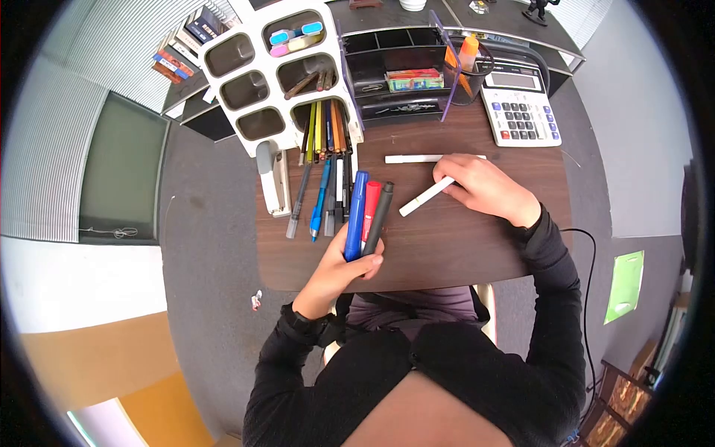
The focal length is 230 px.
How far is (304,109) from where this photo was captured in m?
0.326

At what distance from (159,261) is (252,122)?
6.420 feet

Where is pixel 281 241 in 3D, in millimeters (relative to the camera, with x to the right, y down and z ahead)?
(-116, 42, 380)

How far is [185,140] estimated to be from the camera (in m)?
1.510

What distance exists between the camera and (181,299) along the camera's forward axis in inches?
55.91

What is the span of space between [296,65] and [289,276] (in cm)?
36.2

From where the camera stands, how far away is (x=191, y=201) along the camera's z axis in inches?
55.47

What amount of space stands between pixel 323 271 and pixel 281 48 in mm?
291

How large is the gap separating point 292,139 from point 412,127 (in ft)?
0.673

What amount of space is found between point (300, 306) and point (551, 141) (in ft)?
1.679

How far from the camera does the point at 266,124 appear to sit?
0.387m

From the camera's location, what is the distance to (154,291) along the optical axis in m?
1.491

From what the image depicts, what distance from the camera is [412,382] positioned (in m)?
0.176

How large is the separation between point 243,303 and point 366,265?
4.194 ft

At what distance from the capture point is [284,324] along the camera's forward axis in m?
0.317

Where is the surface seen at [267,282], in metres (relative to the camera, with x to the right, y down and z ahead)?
(-0.151, 0.120, 0.394)

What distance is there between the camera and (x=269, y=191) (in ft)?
1.145

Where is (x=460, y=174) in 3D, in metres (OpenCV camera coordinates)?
(0.138, -0.053, 0.258)
